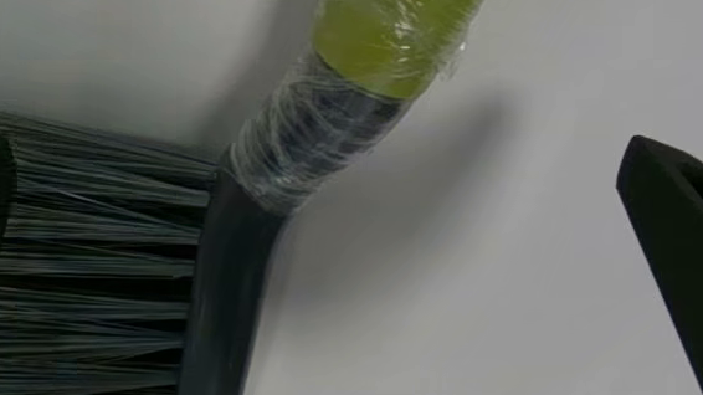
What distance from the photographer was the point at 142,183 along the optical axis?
141 mm

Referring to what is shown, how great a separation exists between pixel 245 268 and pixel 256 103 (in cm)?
3.8

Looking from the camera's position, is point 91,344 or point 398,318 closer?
point 91,344

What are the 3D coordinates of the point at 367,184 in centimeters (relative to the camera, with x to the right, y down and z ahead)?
(0.3, -0.3, 17.4)

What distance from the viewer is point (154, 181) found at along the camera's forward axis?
0.142 meters

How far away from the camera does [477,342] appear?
20.3 cm

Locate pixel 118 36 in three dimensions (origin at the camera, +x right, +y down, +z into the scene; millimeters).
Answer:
(-46, -31, 153)

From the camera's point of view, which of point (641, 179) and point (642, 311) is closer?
point (641, 179)

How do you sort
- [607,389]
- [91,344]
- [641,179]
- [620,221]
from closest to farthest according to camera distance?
1. [641,179]
2. [91,344]
3. [620,221]
4. [607,389]

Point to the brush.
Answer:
(158, 339)

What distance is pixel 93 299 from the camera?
0.142 m

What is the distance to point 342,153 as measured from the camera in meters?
0.133

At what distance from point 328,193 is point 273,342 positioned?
1.98 inches

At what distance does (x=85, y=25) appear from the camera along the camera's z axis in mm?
151

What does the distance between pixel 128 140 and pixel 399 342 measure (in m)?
0.085

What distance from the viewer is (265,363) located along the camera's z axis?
0.210 meters

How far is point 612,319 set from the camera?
19.7 centimetres

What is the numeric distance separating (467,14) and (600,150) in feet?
0.197
